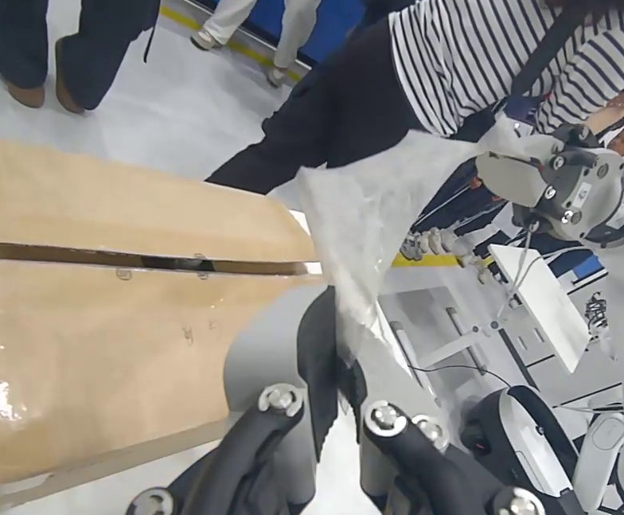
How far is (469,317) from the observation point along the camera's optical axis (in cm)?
257.3

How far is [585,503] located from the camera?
4.800 ft

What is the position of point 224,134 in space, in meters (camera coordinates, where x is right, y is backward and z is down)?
(-0.413, -1.915, -0.574)

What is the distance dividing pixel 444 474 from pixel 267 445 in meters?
0.04

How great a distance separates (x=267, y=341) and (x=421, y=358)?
199.8cm

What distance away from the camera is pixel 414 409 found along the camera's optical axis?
91 millimetres

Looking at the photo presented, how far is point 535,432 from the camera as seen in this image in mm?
1538

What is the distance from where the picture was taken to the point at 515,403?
5.315 feet

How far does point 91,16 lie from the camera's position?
1.17m

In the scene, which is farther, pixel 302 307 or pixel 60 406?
pixel 60 406

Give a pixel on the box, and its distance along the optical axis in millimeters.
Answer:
(93, 294), 248 millimeters

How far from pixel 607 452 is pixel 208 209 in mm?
1927

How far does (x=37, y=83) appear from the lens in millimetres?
1296

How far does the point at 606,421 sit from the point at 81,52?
2.38 meters

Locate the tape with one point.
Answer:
(372, 216)

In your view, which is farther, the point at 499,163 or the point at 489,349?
the point at 489,349

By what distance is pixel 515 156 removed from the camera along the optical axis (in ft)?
0.88

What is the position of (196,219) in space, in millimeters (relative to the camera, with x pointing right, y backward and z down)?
(-103, -356, -34)

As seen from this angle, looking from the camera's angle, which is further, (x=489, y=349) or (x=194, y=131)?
(x=489, y=349)
